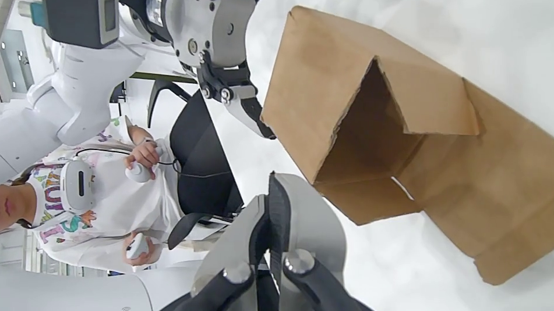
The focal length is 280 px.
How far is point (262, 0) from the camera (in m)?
0.35
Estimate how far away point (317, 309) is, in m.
0.08
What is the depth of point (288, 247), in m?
0.09
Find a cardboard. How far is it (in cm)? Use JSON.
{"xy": [384, 128], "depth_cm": 21.3}
